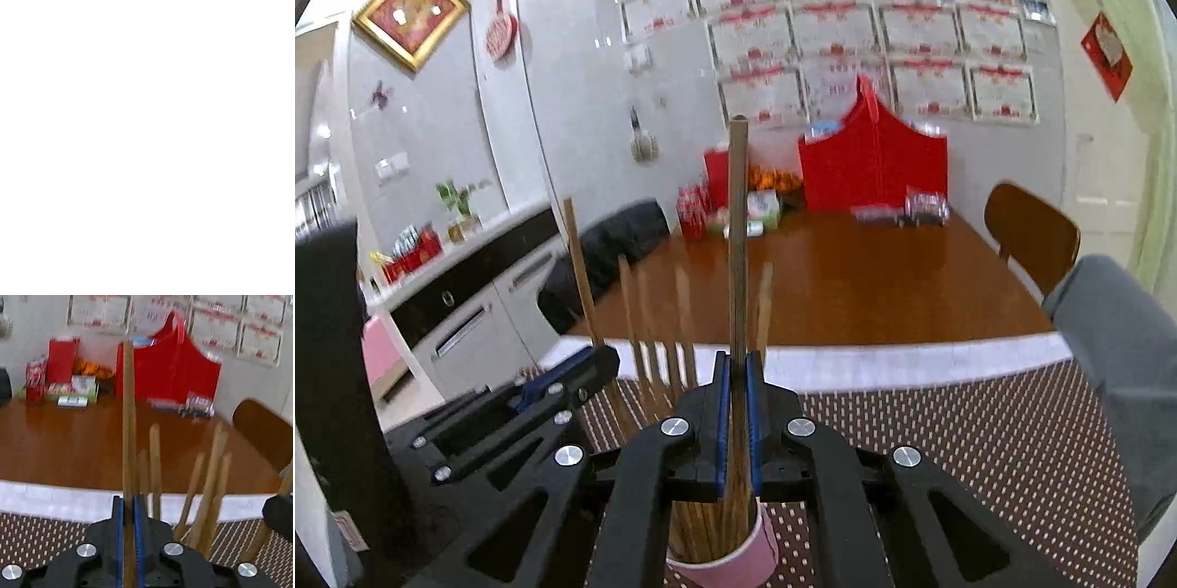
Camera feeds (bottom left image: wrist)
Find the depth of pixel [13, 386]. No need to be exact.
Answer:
99 centimetres
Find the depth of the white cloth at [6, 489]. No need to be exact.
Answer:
36 centimetres
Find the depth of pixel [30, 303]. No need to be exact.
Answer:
83 centimetres
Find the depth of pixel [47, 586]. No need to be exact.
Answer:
6 centimetres
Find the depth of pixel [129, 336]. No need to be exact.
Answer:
98 centimetres
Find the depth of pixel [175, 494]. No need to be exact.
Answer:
45 centimetres
